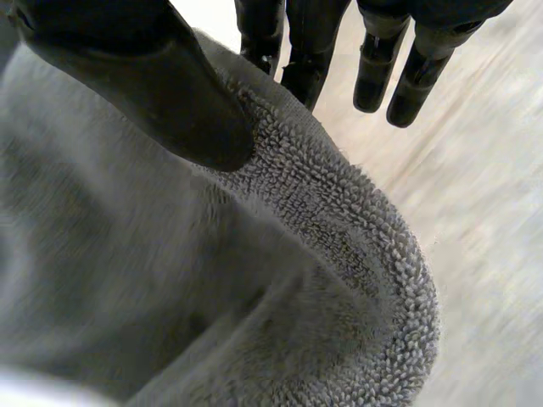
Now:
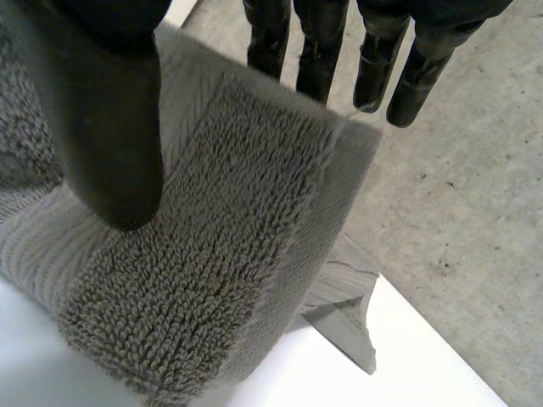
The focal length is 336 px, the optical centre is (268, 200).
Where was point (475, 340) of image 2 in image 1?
out of view
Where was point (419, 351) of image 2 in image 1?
out of view
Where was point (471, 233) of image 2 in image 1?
out of view
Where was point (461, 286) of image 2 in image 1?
out of view
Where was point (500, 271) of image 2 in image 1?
out of view
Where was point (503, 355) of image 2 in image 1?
out of view
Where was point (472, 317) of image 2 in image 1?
out of view
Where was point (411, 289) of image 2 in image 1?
out of view
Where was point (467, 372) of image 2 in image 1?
out of view
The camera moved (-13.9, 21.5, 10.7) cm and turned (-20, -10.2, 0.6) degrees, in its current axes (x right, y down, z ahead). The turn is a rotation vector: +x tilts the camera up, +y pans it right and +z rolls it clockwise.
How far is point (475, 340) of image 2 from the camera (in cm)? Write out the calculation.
Same point in image 1: out of view, so can't triangulate
Estimated depth: about 45.0 cm
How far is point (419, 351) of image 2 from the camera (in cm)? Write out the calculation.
Same point in image 1: out of view, so can't triangulate
Estimated depth: about 38.8 cm
